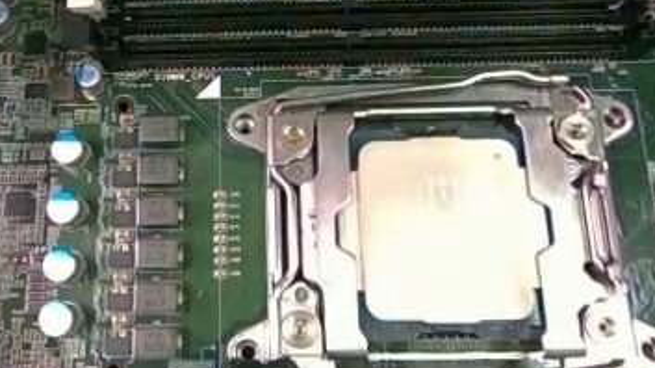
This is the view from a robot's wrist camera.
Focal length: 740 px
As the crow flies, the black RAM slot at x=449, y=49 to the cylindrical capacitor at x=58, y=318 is 12 centimeters.
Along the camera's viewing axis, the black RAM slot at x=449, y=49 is 19 centimeters out.
